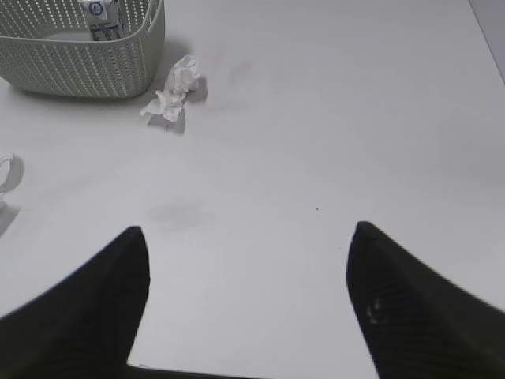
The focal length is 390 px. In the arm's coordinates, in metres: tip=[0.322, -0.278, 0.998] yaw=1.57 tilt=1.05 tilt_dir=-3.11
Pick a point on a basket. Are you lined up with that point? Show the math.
Basket: at (87, 59)
Going straight down, the gripper lands at: (264, 372)
Offset right in the picture ~ -0.169 m
Offset up in the picture ~ 0.284 m
Picture right, in the arm's axes = (cos(yaw), sin(yaw)) = (cos(1.57), sin(1.57)) = (0.001, 1.000)
Picture up, in the arm's axes = (-sin(yaw), cos(yaw)) = (-1.000, 0.001)
Move = offset right * picture right + offset up * picture up = -0.169 * (0.001, 1.000) + 0.284 * (-1.000, 0.001) = (-0.284, -0.169) m
Goal = tip + move = (0.322, -0.278) + (-0.284, -0.169) = (0.038, -0.447) m
Distance to move = sqrt((-0.284)**2 + (-0.169)**2) = 0.330 m
Lined up (within 0.02 m)? 0.330 >= 0.02, so no
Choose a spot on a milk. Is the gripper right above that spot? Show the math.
Milk: at (100, 15)
Going straight down, the gripper lands at: (264, 372)
Offset right in the picture ~ -0.166 m
Offset up in the picture ~ 0.350 m
Picture right, in the arm's axes = (cos(yaw), sin(yaw)) = (cos(1.57), sin(1.57)) = (0.001, 1.000)
Picture up, in the arm's axes = (-sin(yaw), cos(yaw)) = (-1.000, 0.001)
Move = offset right * picture right + offset up * picture up = -0.166 * (0.001, 1.000) + 0.350 * (-1.000, 0.001) = (-0.350, -0.166) m
Goal = tip + move = (0.322, -0.278) + (-0.350, -0.166) = (-0.028, -0.444) m
Distance to move = sqrt((-0.350)**2 + (-0.166)**2) = 0.387 m
Lined up (within 0.02 m)? 0.387 >= 0.02, so no
